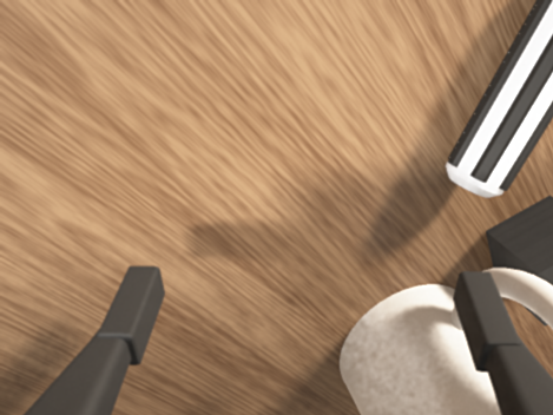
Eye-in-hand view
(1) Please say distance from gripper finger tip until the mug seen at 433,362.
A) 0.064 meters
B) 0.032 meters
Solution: A
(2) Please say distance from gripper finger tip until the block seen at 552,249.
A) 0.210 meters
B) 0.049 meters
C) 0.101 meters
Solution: C
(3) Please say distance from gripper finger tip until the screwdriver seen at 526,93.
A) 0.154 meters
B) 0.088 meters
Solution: B
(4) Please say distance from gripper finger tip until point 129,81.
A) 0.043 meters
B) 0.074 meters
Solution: B
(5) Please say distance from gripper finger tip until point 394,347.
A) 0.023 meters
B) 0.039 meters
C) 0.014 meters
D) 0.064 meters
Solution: D
